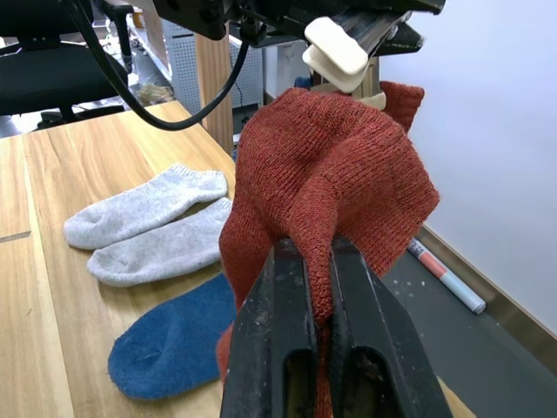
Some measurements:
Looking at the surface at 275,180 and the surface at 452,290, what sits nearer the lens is the surface at 275,180.
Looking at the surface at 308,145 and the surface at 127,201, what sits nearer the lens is the surface at 308,145.
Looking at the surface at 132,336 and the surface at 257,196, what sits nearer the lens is the surface at 257,196.
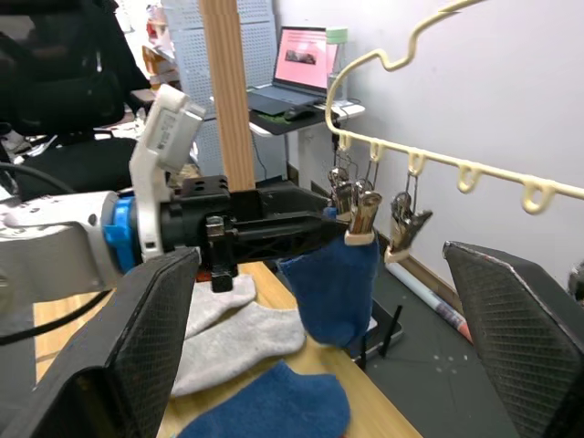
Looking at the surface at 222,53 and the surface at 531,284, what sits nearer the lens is the surface at 531,284.
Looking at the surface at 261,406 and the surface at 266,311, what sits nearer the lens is the surface at 261,406.
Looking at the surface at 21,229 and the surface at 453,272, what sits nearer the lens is the surface at 453,272.
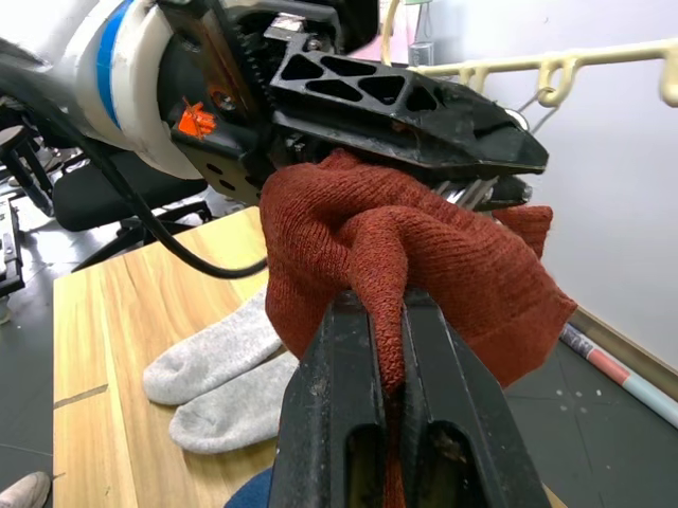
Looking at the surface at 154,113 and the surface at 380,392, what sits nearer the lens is the surface at 380,392.
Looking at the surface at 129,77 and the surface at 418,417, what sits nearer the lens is the surface at 418,417.
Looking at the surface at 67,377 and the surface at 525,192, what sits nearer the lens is the surface at 525,192.
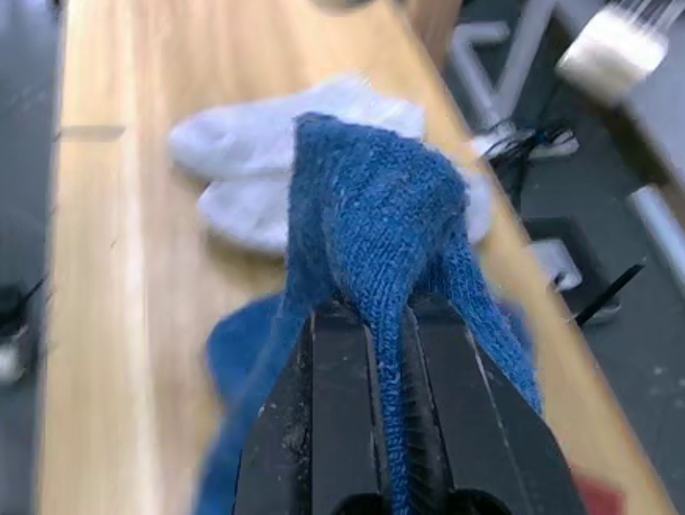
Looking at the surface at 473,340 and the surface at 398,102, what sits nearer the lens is the surface at 473,340.
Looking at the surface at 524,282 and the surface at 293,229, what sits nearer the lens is the surface at 293,229.
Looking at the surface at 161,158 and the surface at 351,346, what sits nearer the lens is the surface at 351,346.
